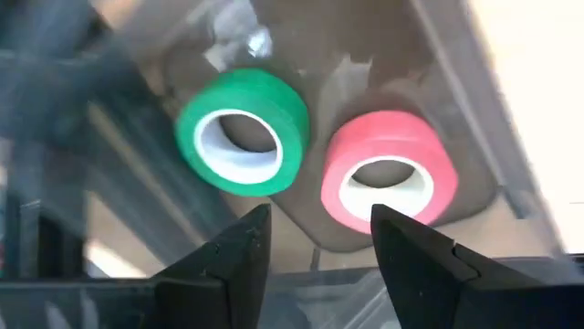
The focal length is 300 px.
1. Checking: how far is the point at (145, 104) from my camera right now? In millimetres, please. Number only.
163
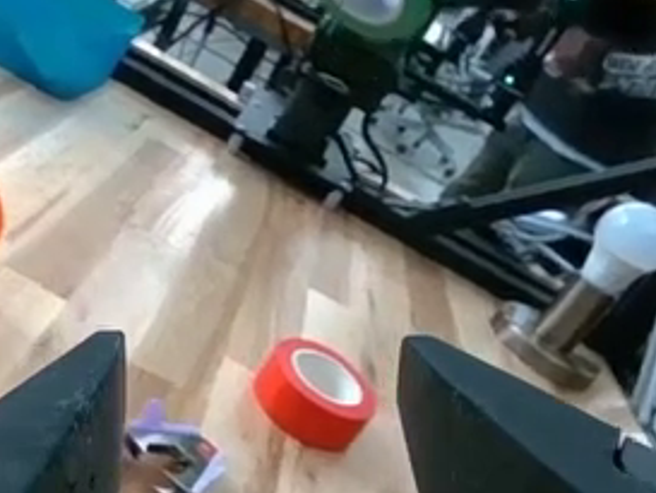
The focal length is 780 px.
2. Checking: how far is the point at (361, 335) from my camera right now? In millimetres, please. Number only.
559
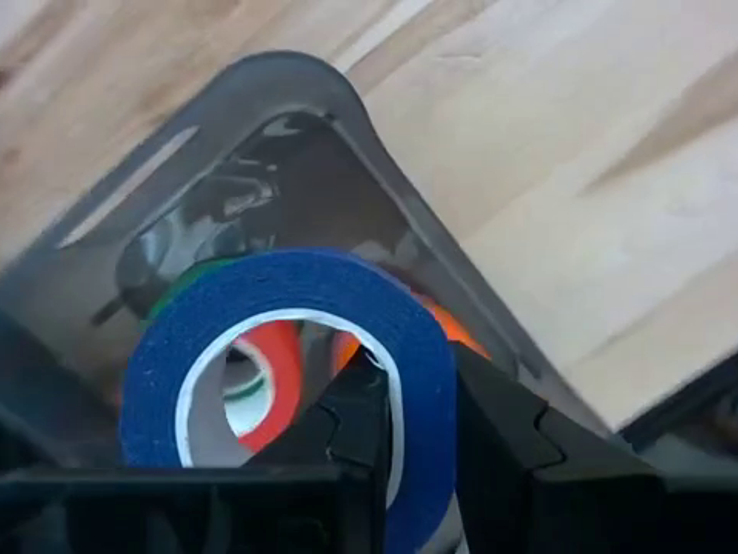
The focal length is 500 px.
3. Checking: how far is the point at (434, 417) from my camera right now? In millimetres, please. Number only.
83
